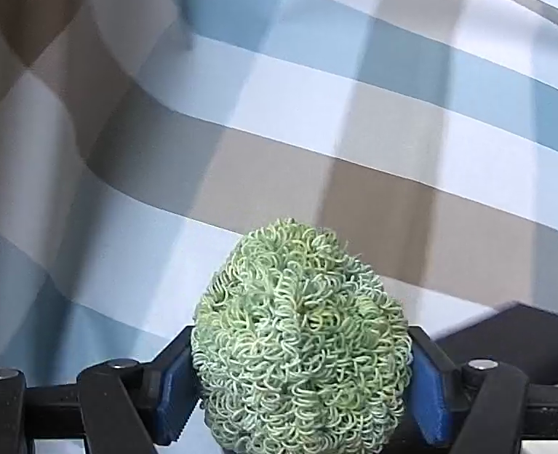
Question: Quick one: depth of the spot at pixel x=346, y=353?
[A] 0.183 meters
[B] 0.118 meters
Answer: B

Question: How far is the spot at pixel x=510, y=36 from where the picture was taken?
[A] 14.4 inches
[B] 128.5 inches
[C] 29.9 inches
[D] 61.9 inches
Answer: A

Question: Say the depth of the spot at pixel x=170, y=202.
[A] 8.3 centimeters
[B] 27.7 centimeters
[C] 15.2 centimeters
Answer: B

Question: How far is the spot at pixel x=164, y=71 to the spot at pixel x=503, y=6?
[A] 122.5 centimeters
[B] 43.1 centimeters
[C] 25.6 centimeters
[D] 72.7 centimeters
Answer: C

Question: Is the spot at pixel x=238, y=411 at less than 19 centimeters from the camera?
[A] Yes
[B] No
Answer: A

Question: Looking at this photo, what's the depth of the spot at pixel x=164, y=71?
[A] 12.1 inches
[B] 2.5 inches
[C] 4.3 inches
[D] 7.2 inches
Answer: A

